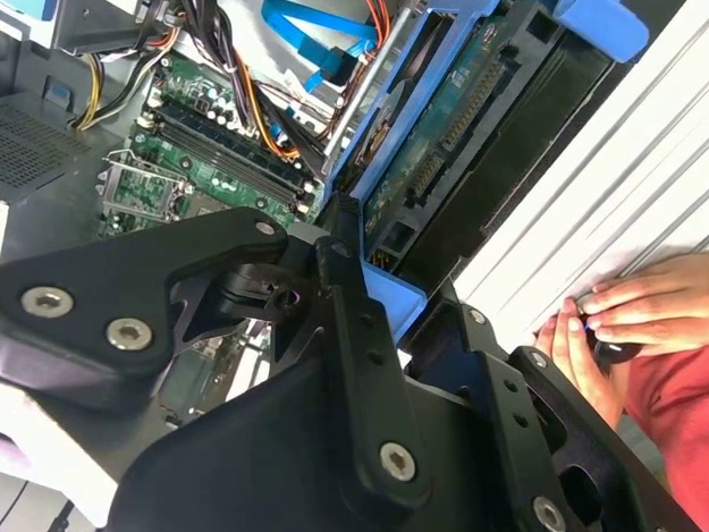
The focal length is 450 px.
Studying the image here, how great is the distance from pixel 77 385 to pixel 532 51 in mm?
112

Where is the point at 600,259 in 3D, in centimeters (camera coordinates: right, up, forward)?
(25.3, 0.7, 45.9)

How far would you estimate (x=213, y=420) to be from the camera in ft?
0.22

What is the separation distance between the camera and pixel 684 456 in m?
0.60

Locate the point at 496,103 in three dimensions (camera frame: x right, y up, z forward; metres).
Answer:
(0.035, 0.040, 0.111)

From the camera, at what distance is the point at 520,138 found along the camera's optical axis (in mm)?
113

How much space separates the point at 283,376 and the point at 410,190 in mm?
67

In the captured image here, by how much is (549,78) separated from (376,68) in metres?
0.15

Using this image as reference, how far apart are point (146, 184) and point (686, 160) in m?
0.50

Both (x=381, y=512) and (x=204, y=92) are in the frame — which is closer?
(x=381, y=512)

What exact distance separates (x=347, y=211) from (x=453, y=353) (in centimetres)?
5.6

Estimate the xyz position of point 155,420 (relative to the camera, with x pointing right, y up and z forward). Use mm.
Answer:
(-31, -24, 69)

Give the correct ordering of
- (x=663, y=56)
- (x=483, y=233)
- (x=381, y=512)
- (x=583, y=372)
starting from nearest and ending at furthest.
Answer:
1. (x=381, y=512)
2. (x=483, y=233)
3. (x=663, y=56)
4. (x=583, y=372)

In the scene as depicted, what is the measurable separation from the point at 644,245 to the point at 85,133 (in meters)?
0.54

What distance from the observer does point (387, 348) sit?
8.7 cm

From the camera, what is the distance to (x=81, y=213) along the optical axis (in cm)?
39.8

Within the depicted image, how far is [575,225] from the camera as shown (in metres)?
0.44

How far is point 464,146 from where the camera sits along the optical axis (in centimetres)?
11.7

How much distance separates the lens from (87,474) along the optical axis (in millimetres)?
61

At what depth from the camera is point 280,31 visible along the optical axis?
207 millimetres

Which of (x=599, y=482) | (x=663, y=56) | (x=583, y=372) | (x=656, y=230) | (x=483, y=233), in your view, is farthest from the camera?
(x=583, y=372)

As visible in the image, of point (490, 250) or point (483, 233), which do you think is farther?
point (490, 250)

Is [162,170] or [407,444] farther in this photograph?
[162,170]
